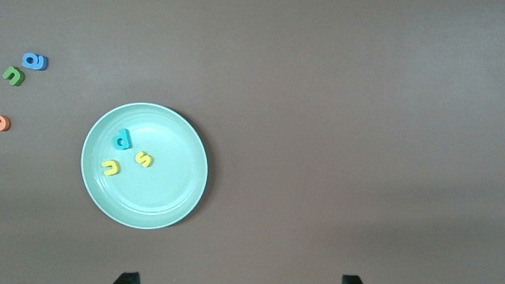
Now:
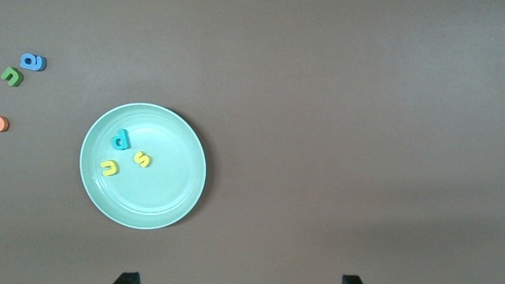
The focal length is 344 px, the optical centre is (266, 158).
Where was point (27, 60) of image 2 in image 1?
[29, 59]
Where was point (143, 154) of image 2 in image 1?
[145, 154]
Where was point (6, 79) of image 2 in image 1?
[8, 78]
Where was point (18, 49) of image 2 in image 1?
[19, 49]
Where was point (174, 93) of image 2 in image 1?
[176, 93]
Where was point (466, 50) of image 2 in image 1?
[468, 51]
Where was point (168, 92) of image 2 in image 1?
[170, 92]
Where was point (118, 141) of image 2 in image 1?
[119, 140]
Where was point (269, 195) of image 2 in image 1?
[270, 196]
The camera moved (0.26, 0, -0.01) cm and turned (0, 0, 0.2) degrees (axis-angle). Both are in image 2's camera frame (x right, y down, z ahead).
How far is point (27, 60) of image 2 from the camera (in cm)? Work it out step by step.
In image 1: (29, 59)
Lens distortion: small
Corrected for the turn = (29, 59) rotated by (0, 0, -0.2) degrees = (29, 60)
Parallax in x = 29 - 27 = 2 px, too small to triangulate
Depth ≈ 53.7 cm
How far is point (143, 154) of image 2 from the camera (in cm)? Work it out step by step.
In image 1: (145, 154)
Lens distortion: small
Corrected for the turn = (145, 154) rotated by (0, 0, -0.2) degrees = (145, 154)
Parallax in x = 145 - 143 = 2 px, too small to triangulate
Depth ≈ 54.4 cm
